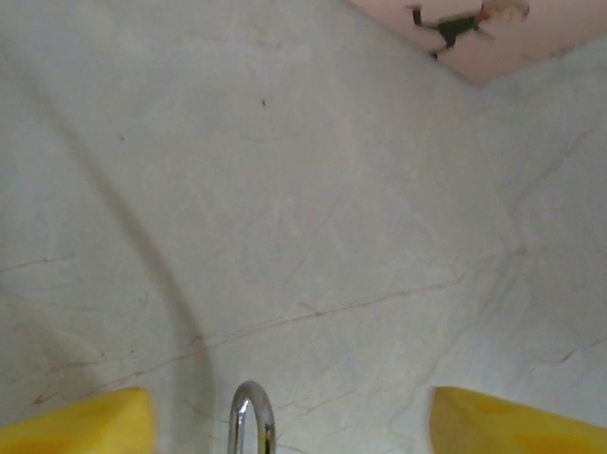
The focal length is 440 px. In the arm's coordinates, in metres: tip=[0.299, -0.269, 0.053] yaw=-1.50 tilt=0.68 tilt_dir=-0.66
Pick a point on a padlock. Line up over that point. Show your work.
Padlock: pixel (250, 446)
Where the gripper would land: (233, 377)
Error right in the picture: about 0.006 m
Error up in the picture: about -0.020 m
Picture right, in the arm's axes = (cos(yaw), sin(yaw)) = (cos(-1.50), sin(-1.50)) = (0.071, -0.997)
Picture up, in the arm's axes = (-sin(yaw), cos(yaw)) = (0.997, 0.071)
Move = error right * picture right + error up * picture up = 0.006 * (0.071, -0.997) + (-0.020) * (0.997, 0.071) = (-0.020, -0.007) m
Goal = tip + move = (0.299, -0.269) + (-0.020, -0.007) = (0.279, -0.276) m
Length of the move = sqrt((-0.020)^2 + (-0.007)^2) = 0.021 m
Lined up already (within 0.02 m)? 0.021 >= 0.02, so no
